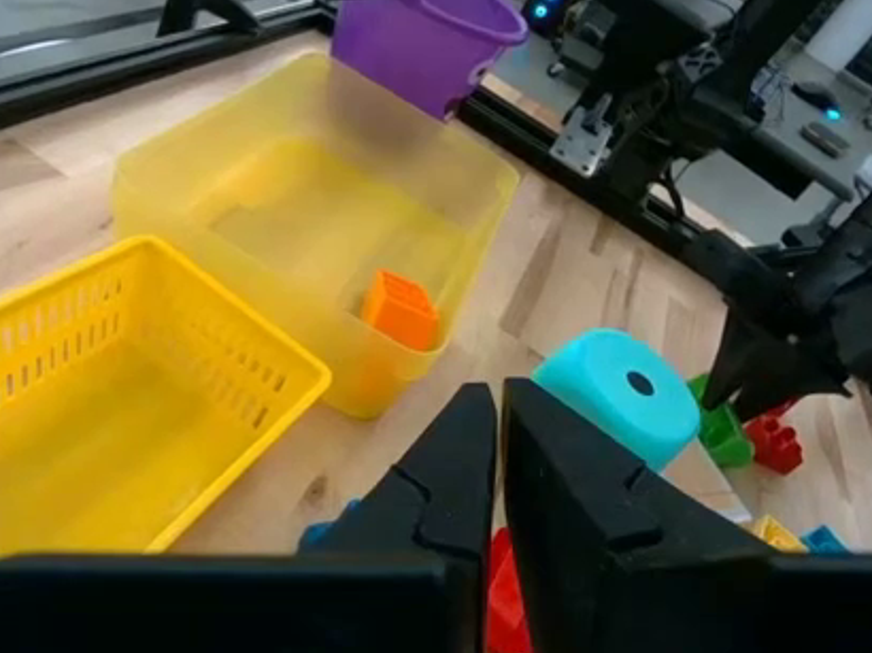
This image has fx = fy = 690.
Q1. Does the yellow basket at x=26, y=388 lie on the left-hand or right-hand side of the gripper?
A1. The yellow basket at x=26, y=388? left.

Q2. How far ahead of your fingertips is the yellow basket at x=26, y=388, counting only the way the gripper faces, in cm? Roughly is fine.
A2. 17 cm from the fingertips.

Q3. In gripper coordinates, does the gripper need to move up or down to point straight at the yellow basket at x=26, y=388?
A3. It's down in the gripper's frame.

